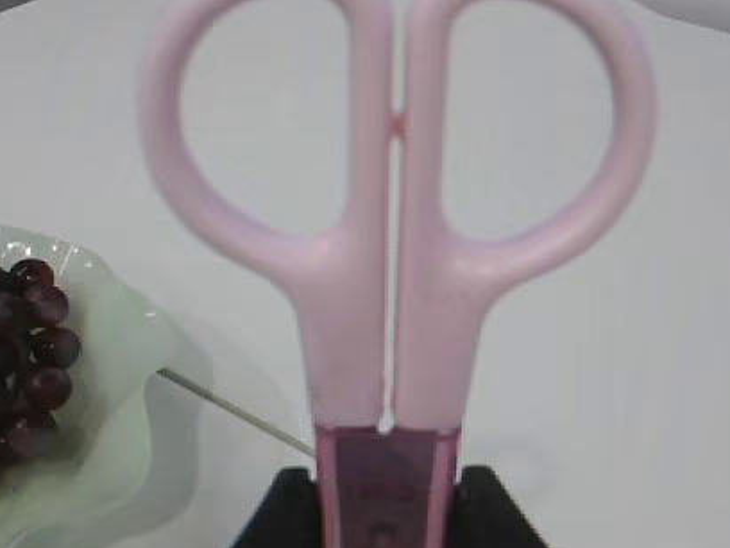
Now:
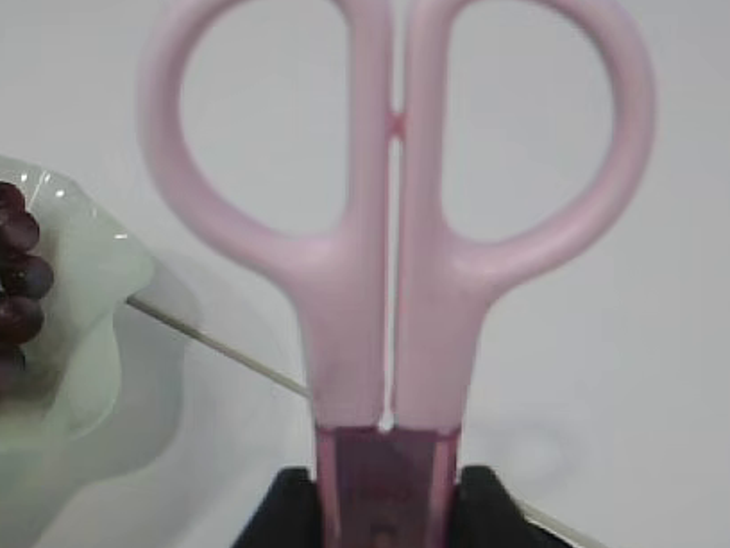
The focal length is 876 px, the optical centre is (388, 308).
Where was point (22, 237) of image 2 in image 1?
[53, 311]
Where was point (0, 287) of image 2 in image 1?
[33, 358]
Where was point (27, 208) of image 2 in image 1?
[56, 283]
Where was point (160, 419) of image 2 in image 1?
[179, 479]
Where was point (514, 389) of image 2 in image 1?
[504, 449]
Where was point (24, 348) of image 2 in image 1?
[54, 414]
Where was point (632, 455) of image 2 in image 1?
[612, 513]
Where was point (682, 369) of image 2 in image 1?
[656, 430]
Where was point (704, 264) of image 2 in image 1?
[676, 327]
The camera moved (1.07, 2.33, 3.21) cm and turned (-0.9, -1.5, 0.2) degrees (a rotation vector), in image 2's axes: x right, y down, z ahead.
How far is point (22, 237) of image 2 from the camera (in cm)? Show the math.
In image 1: (53, 311)
Lens distortion: small
With the camera's turn undone = (53, 311) rotated by (0.9, 1.5, -0.2) degrees = (79, 298)
Shift in y = 298 - 237 = 61 px
Pixels from centre = 298 - 308 = -10 px
Depth = (focal length × move down - pixels from centre × move ahead) / shift = (876 × 2.33 - (-10) × 3.21) / 61 = (2041.08 - (-32.1)) / 61 = 2073.18 / 61 = 34.0 cm
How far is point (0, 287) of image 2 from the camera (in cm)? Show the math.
In image 1: (33, 358)
Lens distortion: small
With the camera's turn undone = (33, 358) rotated by (0.9, 1.5, -0.2) degrees = (60, 345)
Shift in x = 60 - 0 = 60 px
Pixels from centre = 60 - 388 = -328 px
Depth = (focal length × move right - pixels from centre × move ahead) / shift = (876 × 1.07 - (-328) × 3.21) / 60 = (937.32 - (-1052.88)) / 60 = 1990.2 / 60 = 33.2 cm
